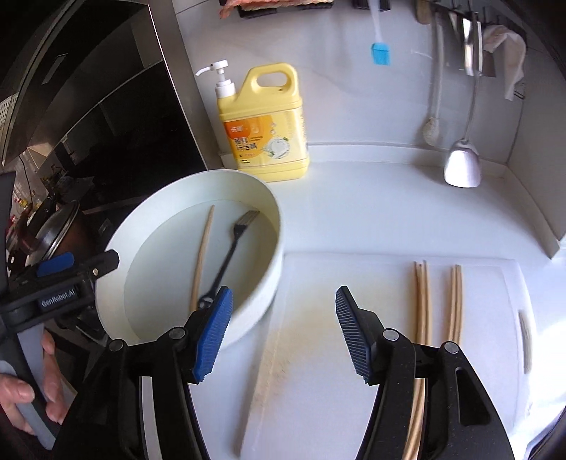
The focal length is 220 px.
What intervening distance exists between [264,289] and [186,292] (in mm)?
129

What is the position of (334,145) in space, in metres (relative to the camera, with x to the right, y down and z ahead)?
(0.103, -0.195, 0.405)

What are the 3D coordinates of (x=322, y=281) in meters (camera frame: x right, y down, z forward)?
(0.045, 0.047, 0.252)

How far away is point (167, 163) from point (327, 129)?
0.340m

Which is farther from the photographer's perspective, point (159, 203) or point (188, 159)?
point (188, 159)

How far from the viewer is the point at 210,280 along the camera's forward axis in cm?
26.3

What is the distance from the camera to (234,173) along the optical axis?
314 millimetres

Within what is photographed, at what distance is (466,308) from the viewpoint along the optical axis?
0.613 feet

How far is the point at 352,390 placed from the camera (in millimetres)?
168

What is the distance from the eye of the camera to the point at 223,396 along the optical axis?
18.7 cm

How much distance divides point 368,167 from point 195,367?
0.440 metres

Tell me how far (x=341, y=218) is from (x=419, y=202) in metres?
0.149

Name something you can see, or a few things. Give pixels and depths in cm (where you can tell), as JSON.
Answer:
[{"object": "white cutting board", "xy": [354, 276], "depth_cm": 24.8}, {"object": "blue basting brush", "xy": [380, 53]}, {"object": "ladle", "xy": [462, 166], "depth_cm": 29.6}, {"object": "yellow detergent bottle", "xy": [264, 134], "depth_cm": 32.7}]

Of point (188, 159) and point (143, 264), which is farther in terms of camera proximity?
point (188, 159)

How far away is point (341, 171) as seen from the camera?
15.83 inches

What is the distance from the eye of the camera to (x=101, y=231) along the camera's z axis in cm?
35.1

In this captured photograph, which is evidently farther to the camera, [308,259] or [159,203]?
[159,203]

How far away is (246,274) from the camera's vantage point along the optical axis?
0.262 m
